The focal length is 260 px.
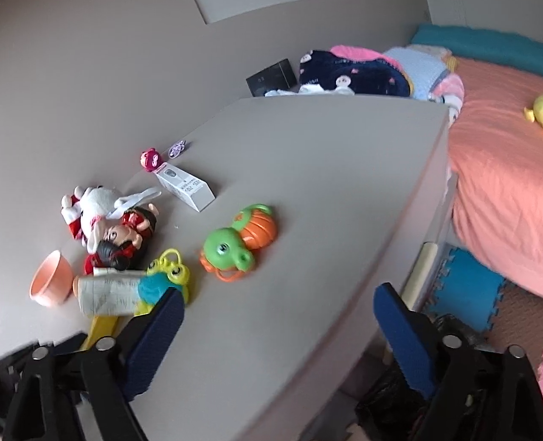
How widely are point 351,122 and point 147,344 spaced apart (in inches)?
13.65

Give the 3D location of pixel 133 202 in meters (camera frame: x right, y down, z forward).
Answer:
(-0.169, -0.021, 0.287)

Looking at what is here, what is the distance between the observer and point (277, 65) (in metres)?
0.64

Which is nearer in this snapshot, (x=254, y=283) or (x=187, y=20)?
(x=254, y=283)

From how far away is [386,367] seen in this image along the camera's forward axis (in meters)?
0.68

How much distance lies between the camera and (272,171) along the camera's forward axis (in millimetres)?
305

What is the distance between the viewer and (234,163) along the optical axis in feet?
1.16

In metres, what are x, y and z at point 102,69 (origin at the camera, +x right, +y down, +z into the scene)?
(-0.328, -0.291, 0.361)

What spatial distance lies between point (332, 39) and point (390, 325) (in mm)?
995

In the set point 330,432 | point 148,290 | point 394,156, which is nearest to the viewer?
point 148,290

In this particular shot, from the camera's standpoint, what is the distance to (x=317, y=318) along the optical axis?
16.3cm

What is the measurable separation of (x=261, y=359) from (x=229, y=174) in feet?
0.79

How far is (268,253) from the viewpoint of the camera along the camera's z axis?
0.716ft

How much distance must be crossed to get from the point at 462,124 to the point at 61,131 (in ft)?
3.54

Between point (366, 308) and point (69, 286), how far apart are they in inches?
14.86

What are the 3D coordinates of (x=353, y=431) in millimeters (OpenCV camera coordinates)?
(245, 646, 572)

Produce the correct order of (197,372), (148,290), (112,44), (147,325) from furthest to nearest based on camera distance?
(112,44) → (148,290) → (197,372) → (147,325)

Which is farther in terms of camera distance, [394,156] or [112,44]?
[112,44]

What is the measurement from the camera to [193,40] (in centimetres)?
46.7

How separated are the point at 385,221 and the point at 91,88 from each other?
53.1 centimetres

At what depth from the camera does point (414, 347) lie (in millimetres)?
69

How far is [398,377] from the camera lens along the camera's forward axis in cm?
48.6

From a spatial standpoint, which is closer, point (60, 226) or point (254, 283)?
point (254, 283)
